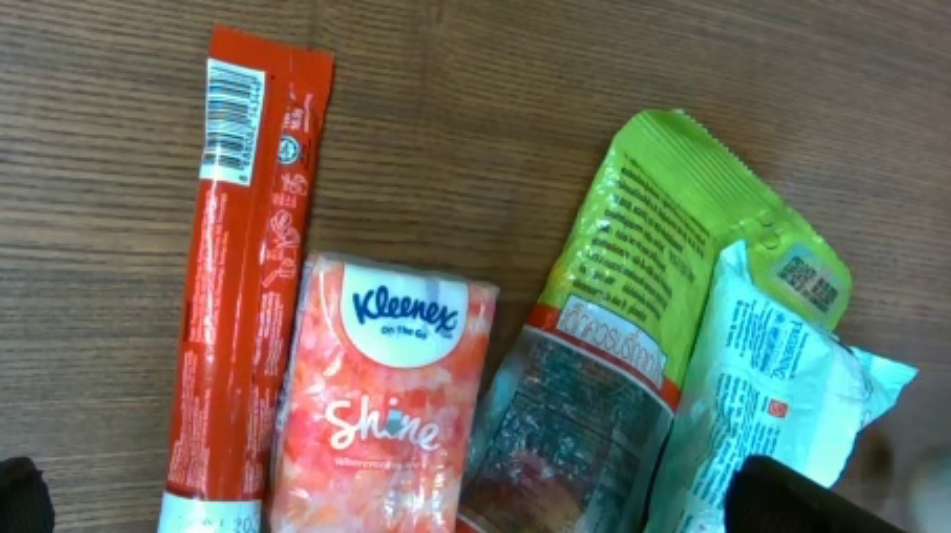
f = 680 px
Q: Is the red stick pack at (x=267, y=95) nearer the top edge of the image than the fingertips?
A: Yes
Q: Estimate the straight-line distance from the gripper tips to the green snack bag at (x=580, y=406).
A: 126 mm
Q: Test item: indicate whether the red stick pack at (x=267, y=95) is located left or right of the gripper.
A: Left
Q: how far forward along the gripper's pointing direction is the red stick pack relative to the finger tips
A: 116 mm
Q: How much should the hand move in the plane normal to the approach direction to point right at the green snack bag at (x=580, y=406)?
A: Right: 58 mm and down: 60 mm
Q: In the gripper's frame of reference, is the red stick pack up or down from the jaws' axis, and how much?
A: Up: 29 mm
